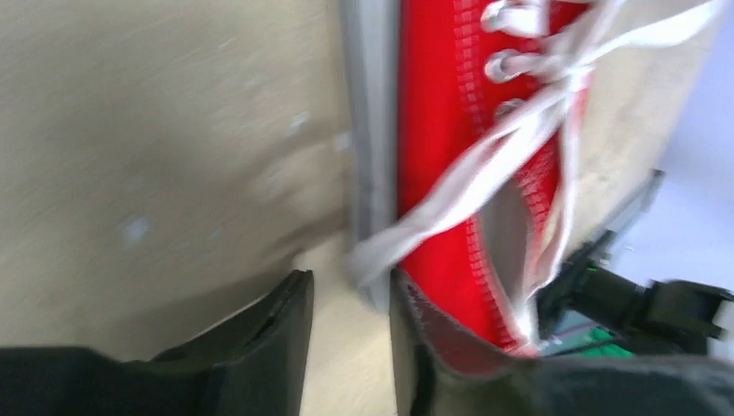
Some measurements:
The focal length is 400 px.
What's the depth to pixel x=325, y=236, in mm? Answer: ~158 mm
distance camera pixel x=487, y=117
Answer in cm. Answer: ~13.8 cm
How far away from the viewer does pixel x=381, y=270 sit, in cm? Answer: ~13.9 cm
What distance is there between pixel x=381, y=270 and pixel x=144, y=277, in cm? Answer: ~7.3 cm
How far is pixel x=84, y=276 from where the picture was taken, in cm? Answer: ~10.1 cm
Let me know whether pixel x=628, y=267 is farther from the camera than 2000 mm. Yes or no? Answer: no
